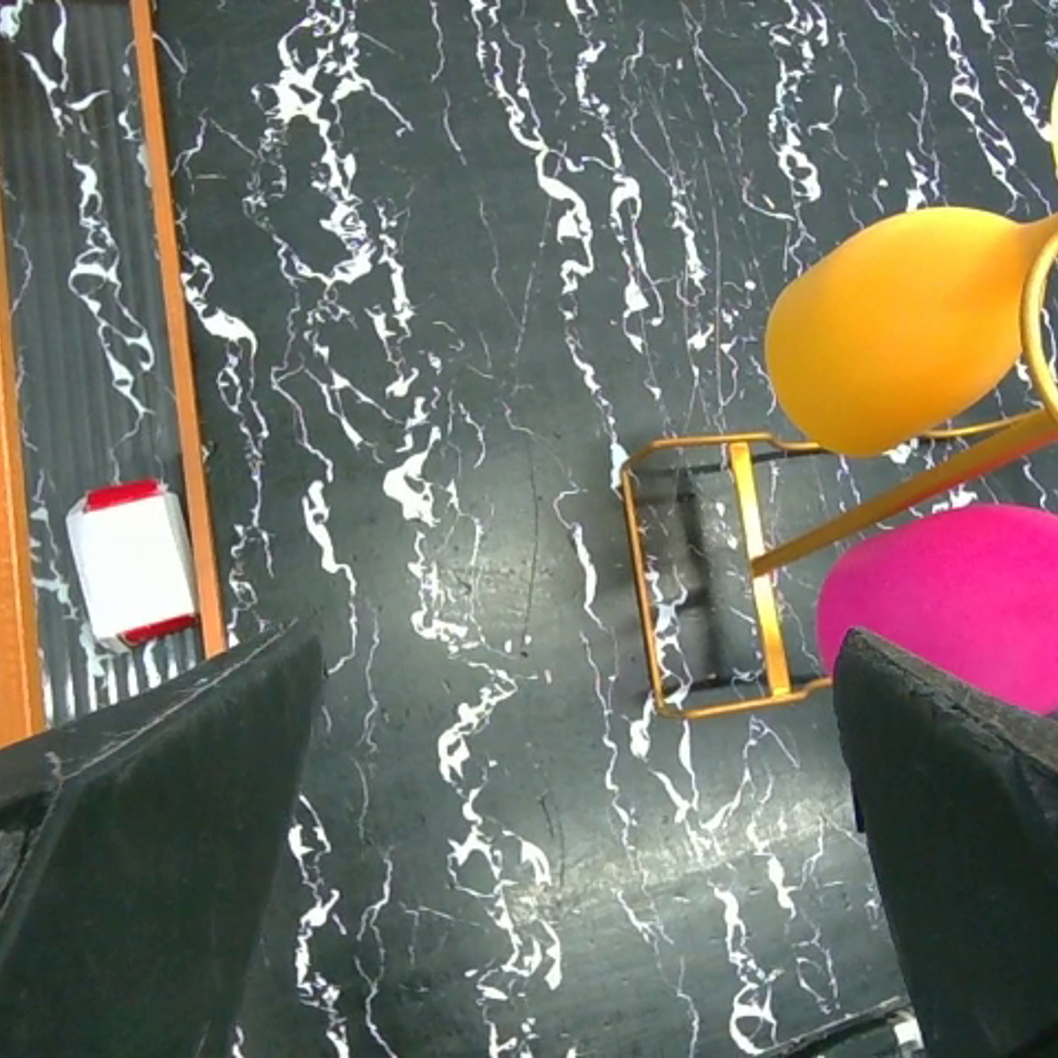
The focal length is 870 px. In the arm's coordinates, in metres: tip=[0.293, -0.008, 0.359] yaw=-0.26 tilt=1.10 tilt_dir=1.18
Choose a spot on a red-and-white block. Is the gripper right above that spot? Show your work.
Red-and-white block: at (126, 530)
Spot straight below the gripper: (435, 696)
Offset right in the image ≈ -0.161 m
Offset up in the image ≈ 0.080 m
Image right, in the arm's axes = (cos(yaw), sin(yaw)) = (cos(-0.26), sin(-0.26)) = (0.966, -0.257)
Image up, in the arm's axes = (-sin(yaw), cos(yaw)) = (0.257, 0.966)
Move = offset right × image right + offset up × image up = -0.161 × (0.966, -0.257) + 0.080 × (0.257, 0.966) = (-0.135, 0.119) m
Target = tip + move = (0.293, -0.008) + (-0.135, 0.119) = (0.158, 0.111) m
Distance to move = √((-0.135)² + 0.119²) = 0.180 m
Lined up (within 0.02 m)? 0.180 ≥ 0.02, so no
